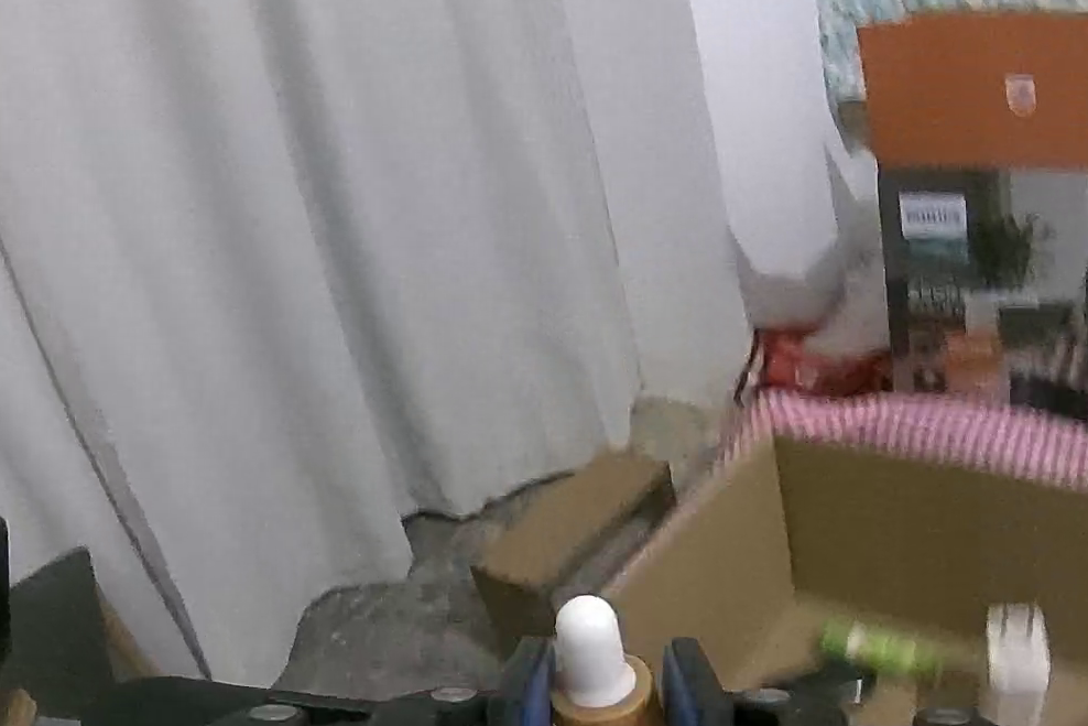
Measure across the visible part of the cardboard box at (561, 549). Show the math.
Real span ≈ 32.3 cm
Edges: (491, 623), (650, 458)
Apparent span = √((650 − 491)² + (623 − 458)²) = 229 px
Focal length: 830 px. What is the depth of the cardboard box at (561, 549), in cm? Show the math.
Distance = focal length × real span / apparent span = 830 × 32.3 / 229 = 117.1 cm
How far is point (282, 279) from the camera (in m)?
1.097
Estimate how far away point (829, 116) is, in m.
1.706
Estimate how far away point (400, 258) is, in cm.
122.2
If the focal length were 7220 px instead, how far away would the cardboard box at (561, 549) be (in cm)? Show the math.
Distance = focal length × real span / apparent span = 7220 × 32.3 / 229 = 1018.4 cm
